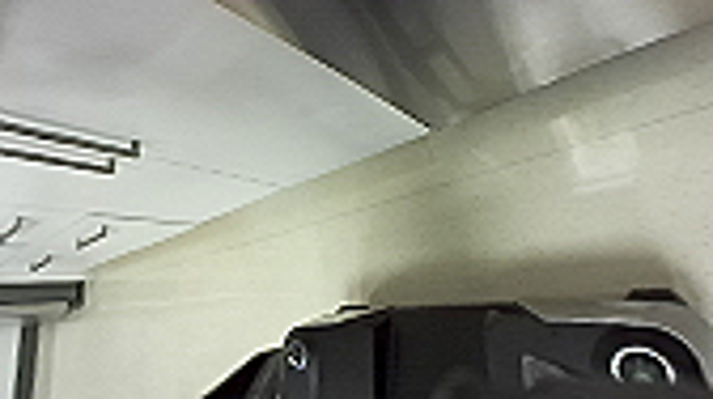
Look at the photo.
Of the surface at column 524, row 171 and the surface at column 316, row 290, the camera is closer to the surface at column 524, row 171.
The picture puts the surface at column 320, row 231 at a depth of 44.9 in.
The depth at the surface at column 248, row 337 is 50.1 in.
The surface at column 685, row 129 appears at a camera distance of 26.1 in.
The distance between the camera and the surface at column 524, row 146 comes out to 32.1 in.
